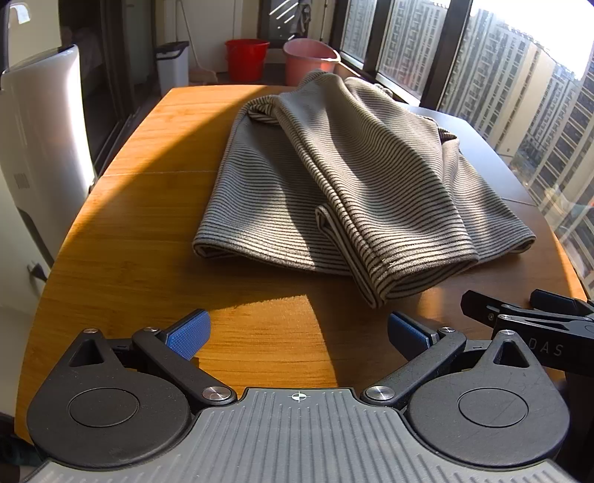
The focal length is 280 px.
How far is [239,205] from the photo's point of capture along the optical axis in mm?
204

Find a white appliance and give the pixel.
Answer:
(41,123)

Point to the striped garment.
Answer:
(353,178)

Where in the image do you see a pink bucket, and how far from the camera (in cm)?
(310, 61), 157.8 cm

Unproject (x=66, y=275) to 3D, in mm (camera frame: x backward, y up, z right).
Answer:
(-156, -23, -178)

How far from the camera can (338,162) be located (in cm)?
22.7

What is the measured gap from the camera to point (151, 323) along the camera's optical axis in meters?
0.147

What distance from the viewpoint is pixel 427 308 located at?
6.89 inches

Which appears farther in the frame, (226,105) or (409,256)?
(226,105)

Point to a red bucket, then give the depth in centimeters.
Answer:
(247, 60), 168.6 centimeters

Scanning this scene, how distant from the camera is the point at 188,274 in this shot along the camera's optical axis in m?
0.172

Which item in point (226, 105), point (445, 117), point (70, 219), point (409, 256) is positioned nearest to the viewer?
point (409, 256)

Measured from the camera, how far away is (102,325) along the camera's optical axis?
14.0cm

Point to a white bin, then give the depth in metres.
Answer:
[172,63], 1.349 metres

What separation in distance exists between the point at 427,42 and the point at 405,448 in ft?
5.518

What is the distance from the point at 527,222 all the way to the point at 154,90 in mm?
2191

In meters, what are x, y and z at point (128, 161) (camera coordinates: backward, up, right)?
(-0.247, 0.090, -0.182)

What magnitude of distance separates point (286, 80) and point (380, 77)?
695 millimetres

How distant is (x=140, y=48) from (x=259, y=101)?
6.754 ft

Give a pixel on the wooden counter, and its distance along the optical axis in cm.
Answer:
(130, 230), 19.0 cm

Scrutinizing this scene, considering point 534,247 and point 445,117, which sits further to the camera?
point 445,117

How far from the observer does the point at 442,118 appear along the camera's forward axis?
441mm

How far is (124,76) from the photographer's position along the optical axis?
3.511 feet
